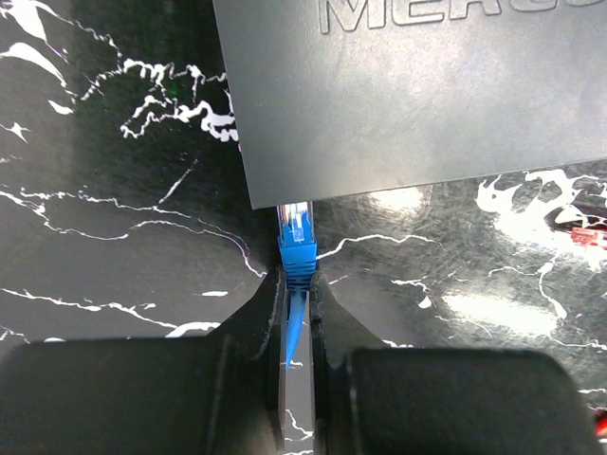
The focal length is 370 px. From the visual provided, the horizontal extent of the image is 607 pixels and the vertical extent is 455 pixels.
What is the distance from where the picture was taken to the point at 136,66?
11.1 cm

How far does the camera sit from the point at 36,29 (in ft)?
0.34

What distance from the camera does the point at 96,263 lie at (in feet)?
0.47

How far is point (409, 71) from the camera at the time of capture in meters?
0.09

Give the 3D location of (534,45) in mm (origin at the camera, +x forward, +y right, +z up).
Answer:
(94, 59, 47)

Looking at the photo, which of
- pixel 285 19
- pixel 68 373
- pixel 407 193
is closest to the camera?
pixel 68 373

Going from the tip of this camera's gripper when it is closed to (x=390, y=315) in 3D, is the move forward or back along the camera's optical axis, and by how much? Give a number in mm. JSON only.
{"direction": "forward", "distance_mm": 24}

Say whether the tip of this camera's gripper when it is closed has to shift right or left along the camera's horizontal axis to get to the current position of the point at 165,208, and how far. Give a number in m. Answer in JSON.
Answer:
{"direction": "left", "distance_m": 0.049}

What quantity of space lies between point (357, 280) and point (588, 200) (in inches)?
4.04

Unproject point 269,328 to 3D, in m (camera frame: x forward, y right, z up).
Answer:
(0.086, -0.008, -0.023)

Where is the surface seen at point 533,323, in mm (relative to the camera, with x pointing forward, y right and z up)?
(188, 117, -48)

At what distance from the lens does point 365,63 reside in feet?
0.30

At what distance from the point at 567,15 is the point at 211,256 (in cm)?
13.3

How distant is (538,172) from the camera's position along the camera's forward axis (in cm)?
14.4

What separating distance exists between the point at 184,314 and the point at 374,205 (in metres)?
0.09

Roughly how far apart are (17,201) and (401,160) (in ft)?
0.42

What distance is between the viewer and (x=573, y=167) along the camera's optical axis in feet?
0.48

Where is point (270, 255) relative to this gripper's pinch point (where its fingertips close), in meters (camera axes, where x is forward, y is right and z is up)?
(0.000, -0.012, 0.009)

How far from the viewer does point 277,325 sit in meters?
0.09

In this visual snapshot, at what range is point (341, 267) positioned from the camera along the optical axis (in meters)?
0.16

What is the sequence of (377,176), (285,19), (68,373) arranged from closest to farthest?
(68,373) → (285,19) → (377,176)

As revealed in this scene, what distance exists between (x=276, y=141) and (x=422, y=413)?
8.0 cm

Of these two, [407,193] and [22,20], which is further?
[407,193]

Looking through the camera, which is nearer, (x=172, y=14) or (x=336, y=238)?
(x=172, y=14)

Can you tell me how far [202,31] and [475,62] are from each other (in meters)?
0.08

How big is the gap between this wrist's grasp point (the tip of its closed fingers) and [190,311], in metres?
0.05

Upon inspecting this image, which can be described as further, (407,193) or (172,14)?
(407,193)
